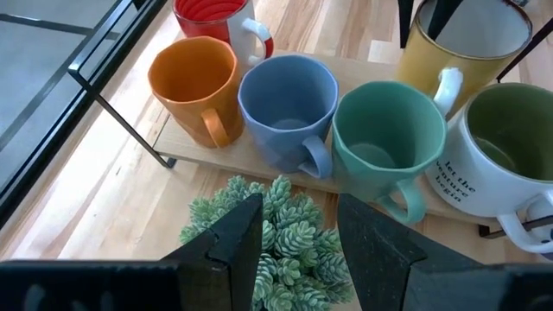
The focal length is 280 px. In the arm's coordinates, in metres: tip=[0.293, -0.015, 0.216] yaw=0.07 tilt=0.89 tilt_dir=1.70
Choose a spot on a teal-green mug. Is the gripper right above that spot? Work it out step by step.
Teal-green mug: at (389, 121)
Going straight down, the gripper lands at: (304, 261)
Error right in the picture ≈ 0.090 m
Error up in the picture ≈ 0.133 m
Picture right, in the arm's axes = (cos(yaw), sin(yaw)) = (cos(0.07), sin(0.07)) = (0.998, 0.070)
Picture up, in the arm's axes = (-sin(yaw), cos(yaw)) = (-0.070, 0.998)
Move = error right * picture right + error up * picture up = 0.090 * (0.998, 0.070) + 0.133 * (-0.070, 0.998) = (0.081, 0.139) m
Target = tip + move = (0.293, -0.015) + (0.081, 0.139) = (0.374, 0.124) m
Distance to move = sqrt(0.081^2 + 0.139^2) = 0.161 m
Lined up (within 0.02 m)? 0.161 >= 0.02, so no
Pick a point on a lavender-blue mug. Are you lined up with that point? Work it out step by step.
Lavender-blue mug: at (289, 86)
Going straight down, the gripper lands at: (304, 261)
Error right in the picture ≈ -0.008 m
Error up in the picture ≈ 0.169 m
Picture right, in the arm's axes = (cos(yaw), sin(yaw)) = (cos(0.07), sin(0.07)) = (0.998, 0.070)
Picture up, in the arm's axes = (-sin(yaw), cos(yaw)) = (-0.070, 0.998)
Move = error right * picture right + error up * picture up = -0.008 * (0.998, 0.070) + 0.169 * (-0.070, 0.998) = (-0.020, 0.168) m
Target = tip + move = (0.293, -0.015) + (-0.020, 0.168) = (0.273, 0.153) m
Distance to move = sqrt((-0.020)^2 + 0.168^2) = 0.169 m
Lined up (within 0.02 m)? 0.169 >= 0.02, so no
